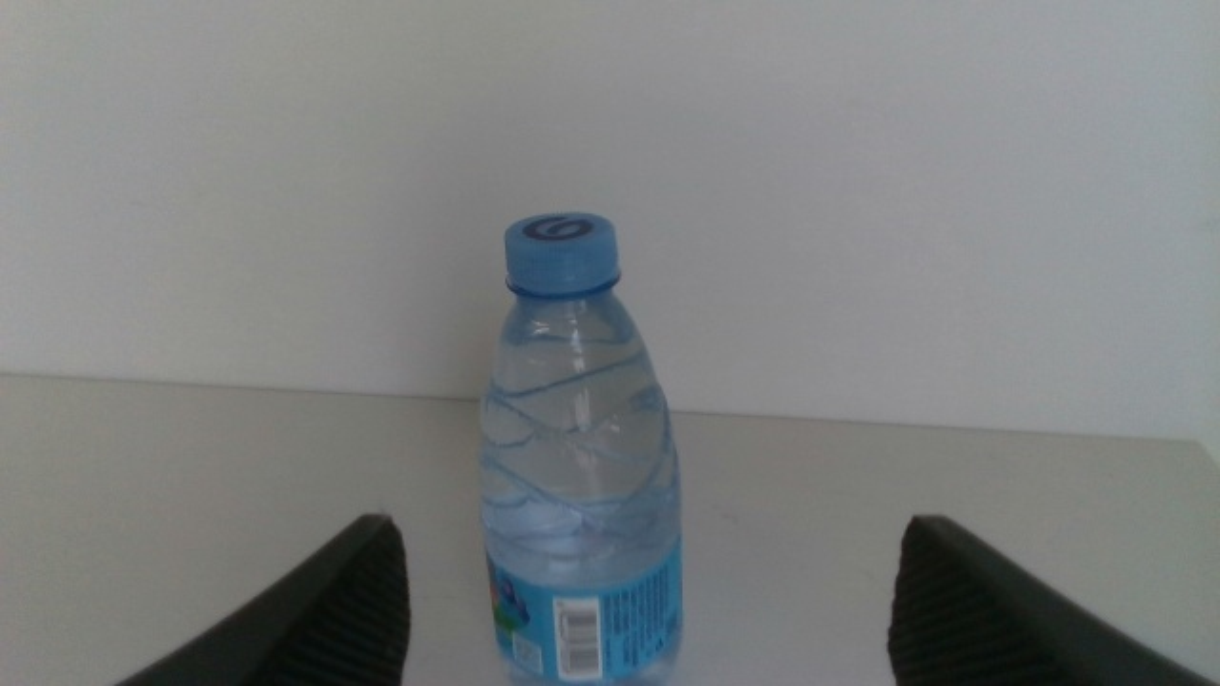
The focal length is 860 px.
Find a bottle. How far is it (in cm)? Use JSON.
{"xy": [576, 515], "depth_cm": 25.0}
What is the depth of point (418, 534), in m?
0.383
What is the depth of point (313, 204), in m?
0.445
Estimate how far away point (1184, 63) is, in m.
0.348
